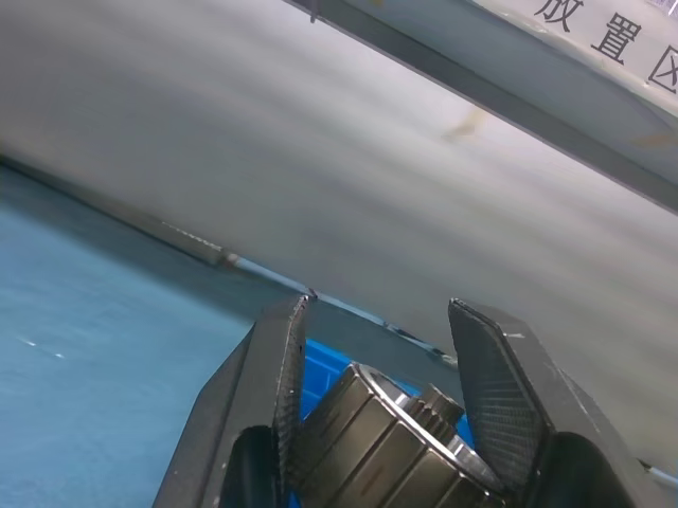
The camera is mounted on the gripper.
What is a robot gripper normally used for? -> It is used to grasp, hold and move objects.
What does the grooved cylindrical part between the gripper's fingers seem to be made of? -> Shiny metal
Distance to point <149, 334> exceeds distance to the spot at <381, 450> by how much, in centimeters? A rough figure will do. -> 34 cm.
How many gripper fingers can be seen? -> Two fingers
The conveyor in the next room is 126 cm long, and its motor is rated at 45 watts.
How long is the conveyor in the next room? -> The conveyor in the next room is 126 cm long.
